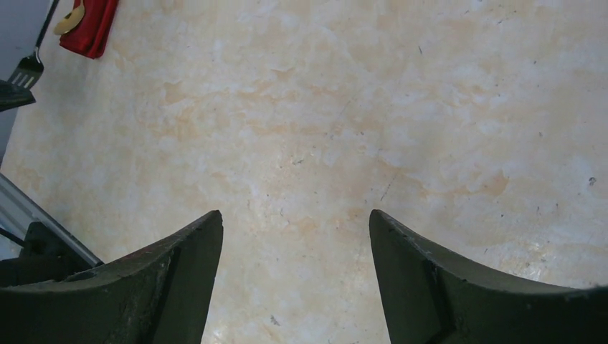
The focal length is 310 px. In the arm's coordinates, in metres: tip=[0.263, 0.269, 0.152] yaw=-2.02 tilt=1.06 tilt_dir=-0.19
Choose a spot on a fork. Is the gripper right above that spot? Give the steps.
Fork: pixel (24, 78)
Going straight down, the gripper lands at: (361, 216)
Error right in the image ≈ -0.382 m
Error up in the image ≈ 0.161 m
Image right, in the arm's axes = (cos(yaw), sin(yaw)) = (cos(-2.02), sin(-2.02)) = (-0.434, -0.901)
Image up, in the arm's axes = (-sin(yaw), cos(yaw)) = (0.901, -0.434)
Move = error right · image right + error up · image up = -0.382 · (-0.434, -0.901) + 0.161 · (0.901, -0.434) = (0.311, 0.274) m
New position = tip + move = (0.263, 0.269) + (0.311, 0.274) = (0.574, 0.543) m
Length of the move = √(0.311² + 0.274²) = 0.414 m
Lined up (within 0.02 m)? 0.414 ≥ 0.02, so no
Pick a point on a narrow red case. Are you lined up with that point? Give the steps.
Narrow red case: pixel (83, 41)
Going straight down, the gripper lands at: (361, 216)
Error right in the image ≈ -0.366 m
Error up in the image ≈ 0.233 m
Image right, in the arm's axes = (cos(yaw), sin(yaw)) = (cos(-2.02), sin(-2.02)) = (-0.434, -0.901)
Image up, in the arm's axes = (-sin(yaw), cos(yaw)) = (0.901, -0.434)
Move = error right · image right + error up · image up = -0.366 · (-0.434, -0.901) + 0.233 · (0.901, -0.434) = (0.369, 0.229) m
New position = tip + move = (0.263, 0.269) + (0.369, 0.229) = (0.632, 0.498) m
Length of the move = √(0.369² + 0.229²) = 0.434 m
Lined up (within 0.02 m)? 0.434 ≥ 0.02, so no
